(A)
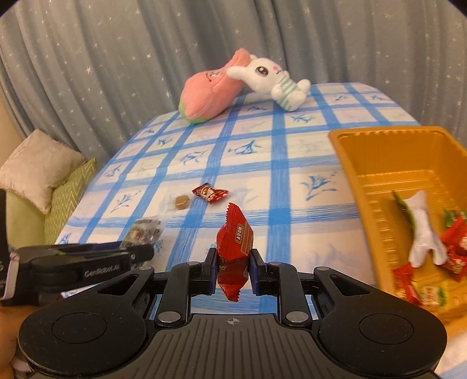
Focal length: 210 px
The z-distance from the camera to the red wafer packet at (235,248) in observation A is 12 centimeters.
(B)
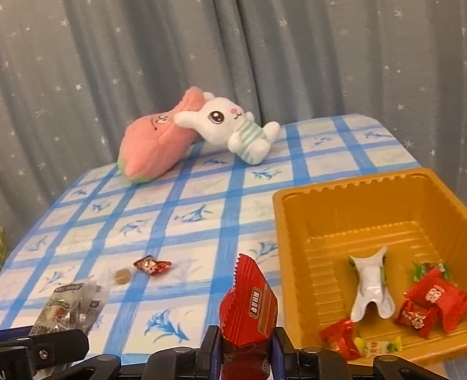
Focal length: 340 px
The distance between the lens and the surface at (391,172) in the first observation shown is 26 centimeters.
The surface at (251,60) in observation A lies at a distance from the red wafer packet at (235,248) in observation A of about 50 centimeters.
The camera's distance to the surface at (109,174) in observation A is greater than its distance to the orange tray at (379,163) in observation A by 24 centimeters.
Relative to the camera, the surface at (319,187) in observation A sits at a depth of 29 centimeters.
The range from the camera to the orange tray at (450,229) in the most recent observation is 34 centimeters.
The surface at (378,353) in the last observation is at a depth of 25 centimeters.
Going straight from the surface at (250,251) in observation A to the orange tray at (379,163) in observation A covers 26 centimeters.
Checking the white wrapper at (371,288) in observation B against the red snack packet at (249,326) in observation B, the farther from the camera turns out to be the white wrapper.
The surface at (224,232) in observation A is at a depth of 13 centimeters.
